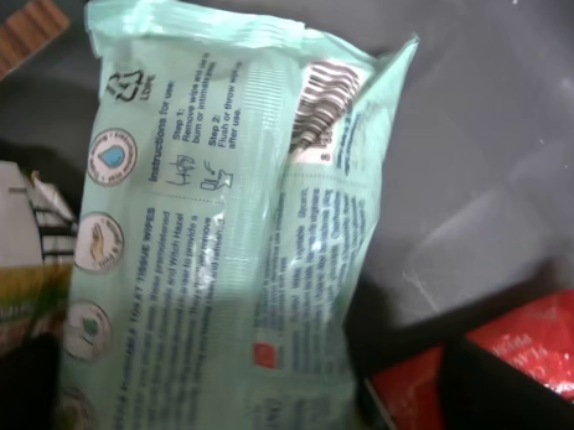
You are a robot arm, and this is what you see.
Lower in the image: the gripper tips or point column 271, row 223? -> the gripper tips
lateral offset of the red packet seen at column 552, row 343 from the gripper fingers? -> 2.8 inches to the right
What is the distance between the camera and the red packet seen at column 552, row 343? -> 3.6 inches
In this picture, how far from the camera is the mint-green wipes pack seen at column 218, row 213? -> 3.1 inches
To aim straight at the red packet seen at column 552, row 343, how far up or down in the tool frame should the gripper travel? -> 0.2 inches up
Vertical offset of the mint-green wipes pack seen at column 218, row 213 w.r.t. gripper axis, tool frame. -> 1.5 inches up
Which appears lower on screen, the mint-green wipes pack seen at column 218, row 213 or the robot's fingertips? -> the robot's fingertips
